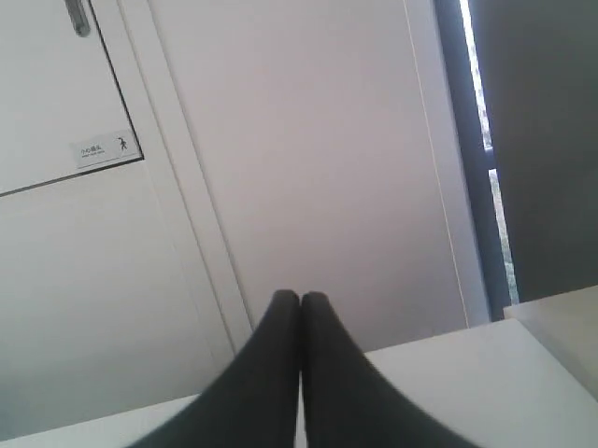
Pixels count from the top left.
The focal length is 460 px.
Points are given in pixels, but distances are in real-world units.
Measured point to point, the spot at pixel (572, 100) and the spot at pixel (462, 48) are 21.8 centimeters apart.
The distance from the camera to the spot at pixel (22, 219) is 101.0 centimeters.
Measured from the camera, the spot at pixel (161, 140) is 96.4 centimeters away.
